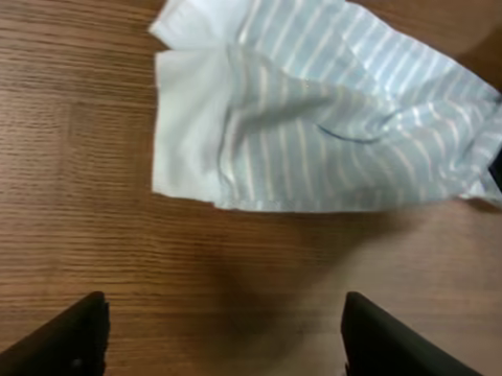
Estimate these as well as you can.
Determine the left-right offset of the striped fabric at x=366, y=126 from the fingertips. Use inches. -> Right by 3.1 inches.
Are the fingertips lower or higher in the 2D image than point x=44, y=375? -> Higher.
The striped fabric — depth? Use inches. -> 7.6 inches.
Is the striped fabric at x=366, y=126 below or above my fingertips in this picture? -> Above.
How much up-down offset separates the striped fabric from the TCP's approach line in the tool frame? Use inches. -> Up by 0.7 inches.
